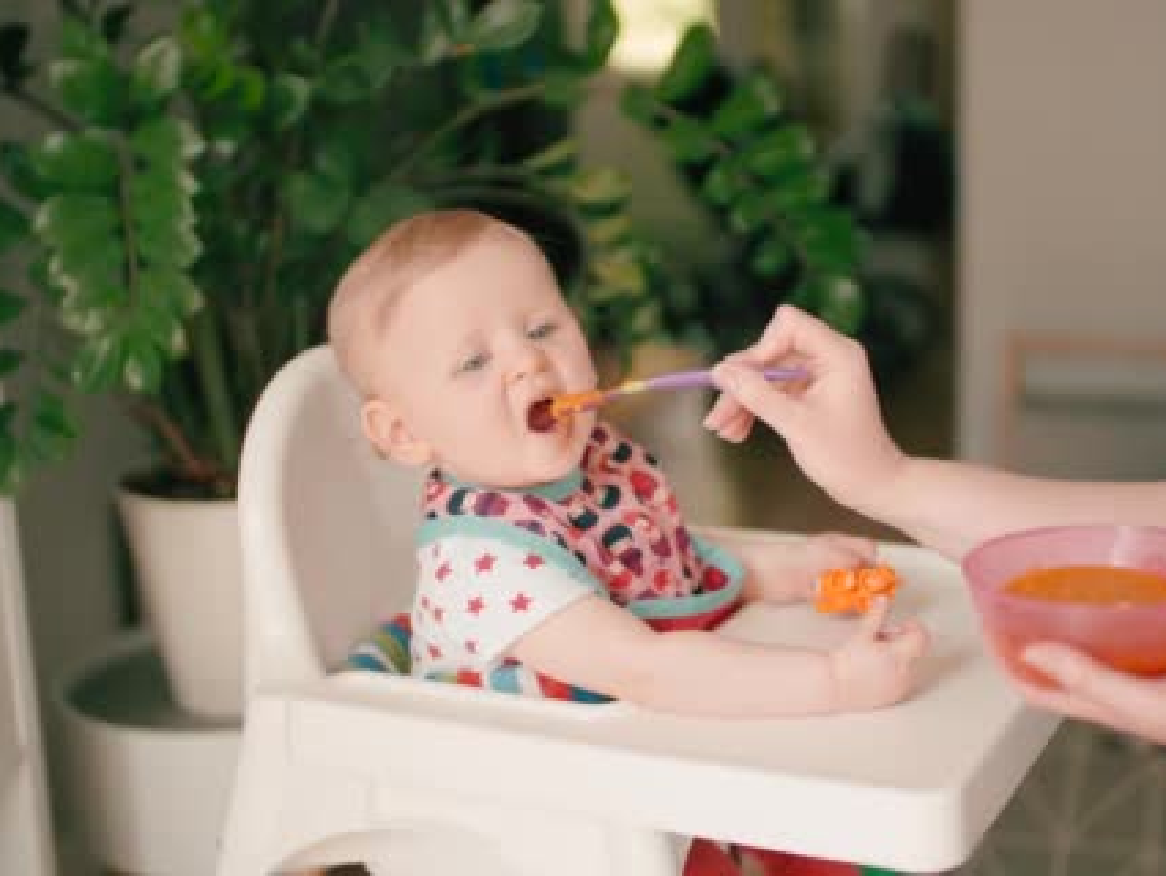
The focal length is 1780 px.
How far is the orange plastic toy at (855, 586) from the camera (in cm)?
134.5
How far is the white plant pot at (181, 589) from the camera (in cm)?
194.8
